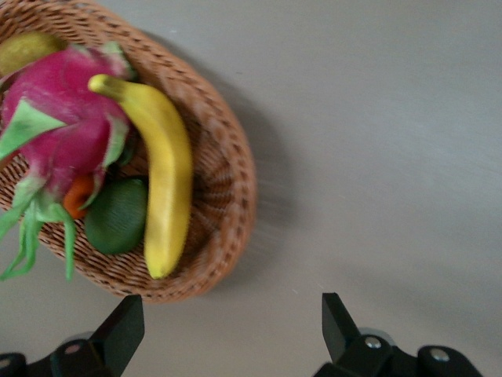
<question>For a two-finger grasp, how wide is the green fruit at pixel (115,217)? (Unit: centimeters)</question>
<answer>Maybe 5.9 cm.</answer>
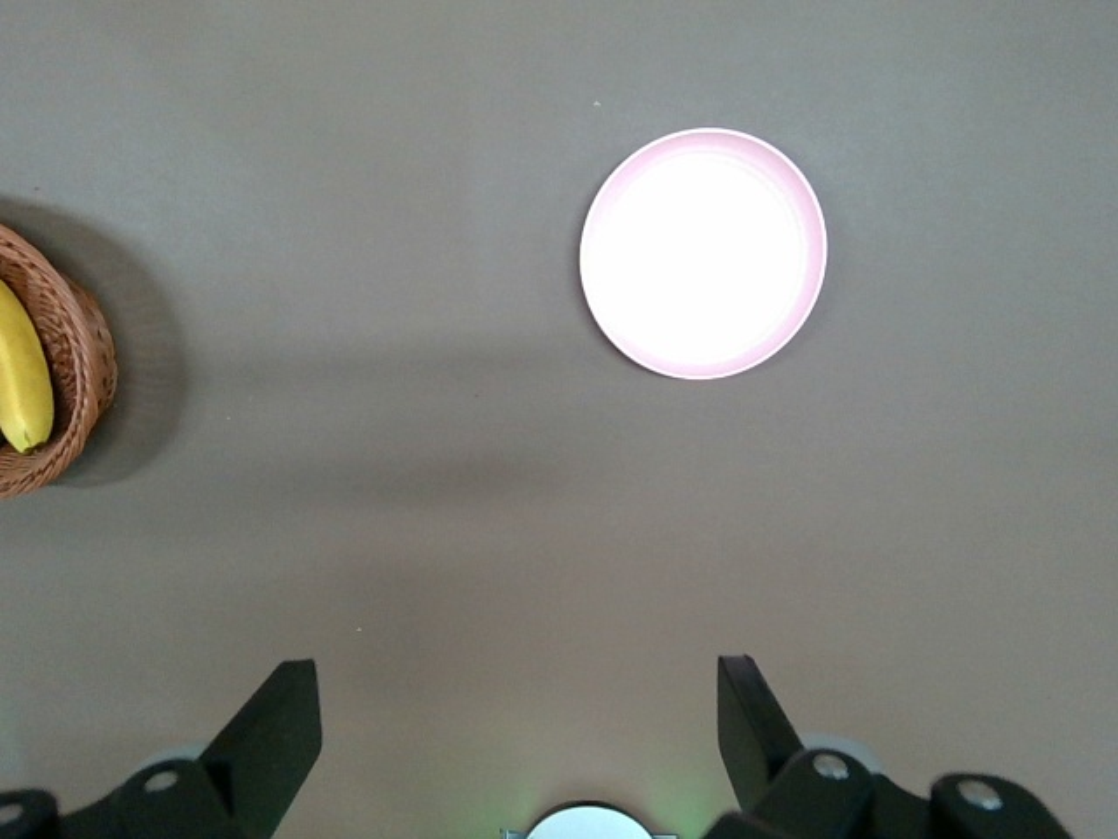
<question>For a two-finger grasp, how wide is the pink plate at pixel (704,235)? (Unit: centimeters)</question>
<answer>Maybe 19.7 cm.</answer>
